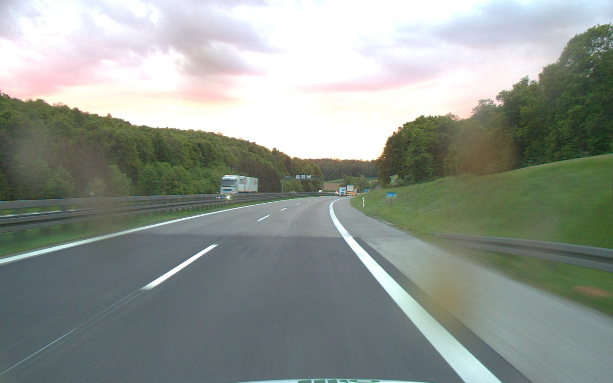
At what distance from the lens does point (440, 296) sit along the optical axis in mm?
7750

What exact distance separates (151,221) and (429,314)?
18865 millimetres

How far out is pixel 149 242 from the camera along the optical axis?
15.5m

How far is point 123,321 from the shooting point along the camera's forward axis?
243 inches

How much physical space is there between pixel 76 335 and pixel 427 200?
25.9 meters

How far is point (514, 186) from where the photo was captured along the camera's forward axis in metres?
20.5

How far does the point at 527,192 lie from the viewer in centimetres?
1825

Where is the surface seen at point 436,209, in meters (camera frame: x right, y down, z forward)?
(6.24, 1.02, 25.69)

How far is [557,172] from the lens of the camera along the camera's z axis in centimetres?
1892

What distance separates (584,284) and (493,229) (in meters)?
7.32

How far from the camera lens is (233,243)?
1512 cm

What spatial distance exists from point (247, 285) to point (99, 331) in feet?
10.3

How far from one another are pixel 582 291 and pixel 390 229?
1400cm

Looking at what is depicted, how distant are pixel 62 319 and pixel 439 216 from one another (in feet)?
54.5

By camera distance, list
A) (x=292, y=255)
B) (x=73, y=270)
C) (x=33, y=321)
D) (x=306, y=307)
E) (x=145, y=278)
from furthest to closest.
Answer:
1. (x=292, y=255)
2. (x=73, y=270)
3. (x=145, y=278)
4. (x=306, y=307)
5. (x=33, y=321)

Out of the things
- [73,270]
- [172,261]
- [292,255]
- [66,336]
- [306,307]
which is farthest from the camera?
[292,255]

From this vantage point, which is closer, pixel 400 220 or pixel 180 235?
pixel 180 235

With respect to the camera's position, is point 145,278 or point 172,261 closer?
point 145,278

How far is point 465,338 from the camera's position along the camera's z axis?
5656mm

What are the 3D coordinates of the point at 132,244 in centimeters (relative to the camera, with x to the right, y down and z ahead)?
(-510, 153, 1463)

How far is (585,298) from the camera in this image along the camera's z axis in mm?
7174

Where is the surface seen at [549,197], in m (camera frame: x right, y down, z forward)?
(7.27, 0.26, 15.73)

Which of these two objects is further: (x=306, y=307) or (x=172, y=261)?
(x=172, y=261)
